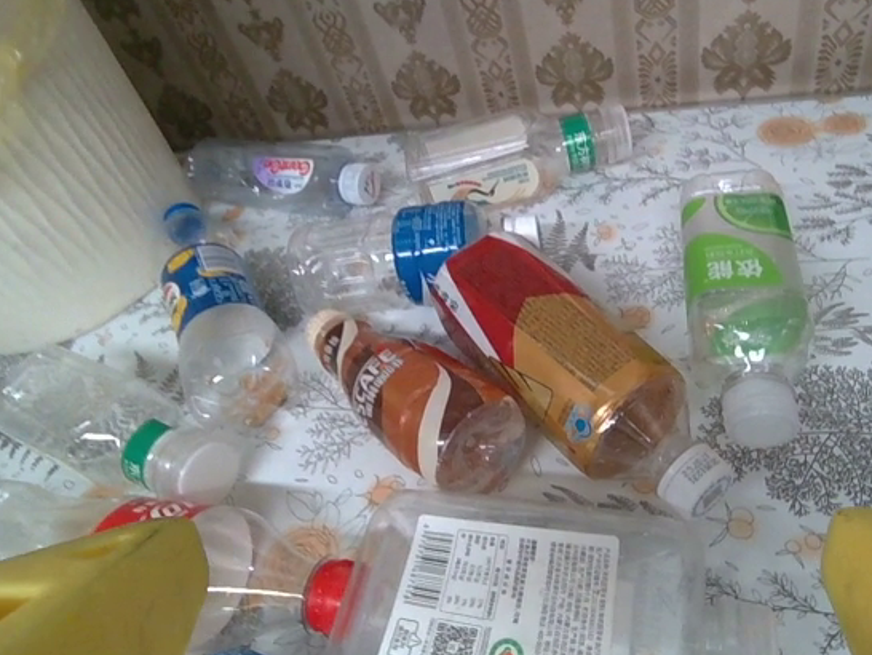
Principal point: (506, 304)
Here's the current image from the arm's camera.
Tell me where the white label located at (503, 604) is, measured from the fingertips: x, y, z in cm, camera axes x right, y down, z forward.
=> (-0.2, 7.8, 14.1)
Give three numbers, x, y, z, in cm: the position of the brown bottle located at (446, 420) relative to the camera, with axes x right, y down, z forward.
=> (-2.7, 5.2, 28.0)
